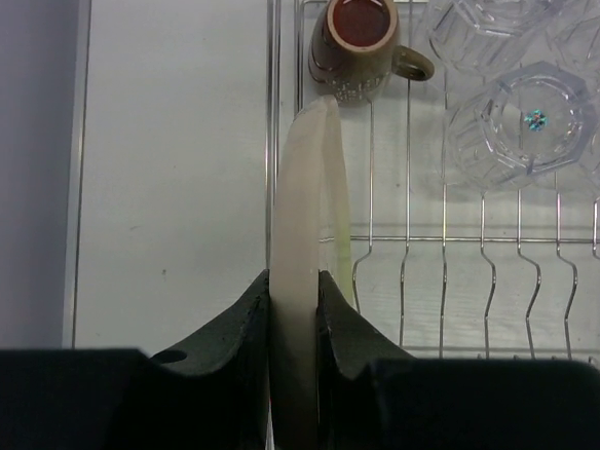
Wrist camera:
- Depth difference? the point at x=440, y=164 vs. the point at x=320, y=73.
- It's 2.1 inches farther away.
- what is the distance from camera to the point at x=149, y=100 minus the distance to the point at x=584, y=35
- Depth difference is 5.2 inches.
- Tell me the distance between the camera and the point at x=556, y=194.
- It's about 13.1 inches away.
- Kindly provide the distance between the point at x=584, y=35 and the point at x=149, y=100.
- The distance is about 13.0 inches.
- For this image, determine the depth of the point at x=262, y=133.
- Roughly 13.9 inches.
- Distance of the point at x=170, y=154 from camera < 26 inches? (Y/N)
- Y
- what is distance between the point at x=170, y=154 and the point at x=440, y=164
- Around 9.4 inches.
